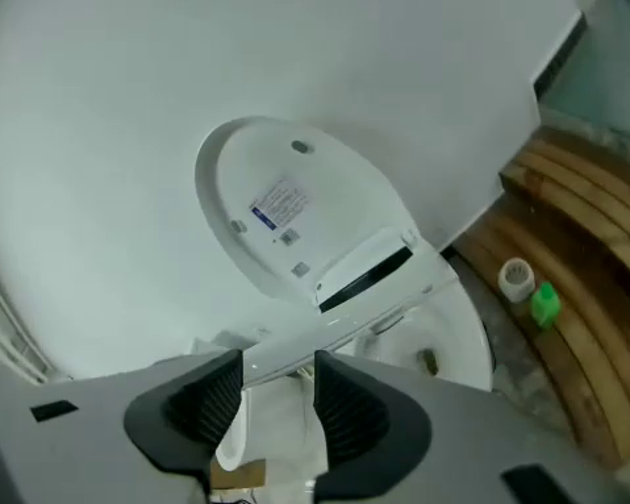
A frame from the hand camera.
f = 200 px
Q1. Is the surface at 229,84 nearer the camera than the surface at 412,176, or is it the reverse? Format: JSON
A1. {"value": "surface at 229,84"}

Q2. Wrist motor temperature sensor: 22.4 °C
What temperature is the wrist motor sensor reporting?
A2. The wrist motor sensor is reporting 22.4 °C.

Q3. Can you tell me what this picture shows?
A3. A gripper's two dark fingers point towards a white toilet with its lid raised against a pale wall, with curved wooden steps on the right holding a white roll and a small bottle.

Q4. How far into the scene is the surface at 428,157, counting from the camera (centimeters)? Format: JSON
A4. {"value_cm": 55.5}

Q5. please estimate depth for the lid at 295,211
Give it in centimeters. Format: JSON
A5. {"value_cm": 49.4}

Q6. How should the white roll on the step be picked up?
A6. Grip it gently around its sides so that it isn't crushed, and keep it dry.

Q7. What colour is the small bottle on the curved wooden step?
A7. The small bottle is green.

